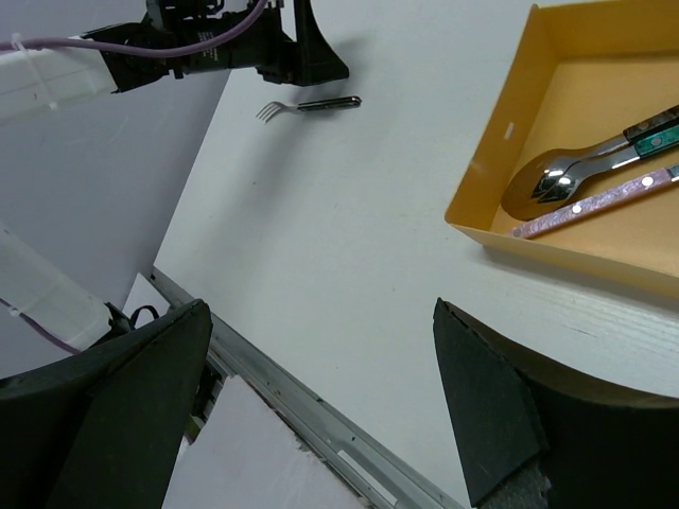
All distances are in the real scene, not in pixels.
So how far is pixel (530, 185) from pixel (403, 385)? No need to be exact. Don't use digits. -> Two hundred five millimetres.
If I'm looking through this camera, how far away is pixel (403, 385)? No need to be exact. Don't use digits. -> Three hundred seventy-eight millimetres.
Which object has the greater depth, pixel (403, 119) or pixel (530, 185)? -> Pixel (403, 119).
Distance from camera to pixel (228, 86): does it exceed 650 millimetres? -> Yep.
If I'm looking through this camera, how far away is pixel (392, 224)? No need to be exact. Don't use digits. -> Four hundred forty millimetres.
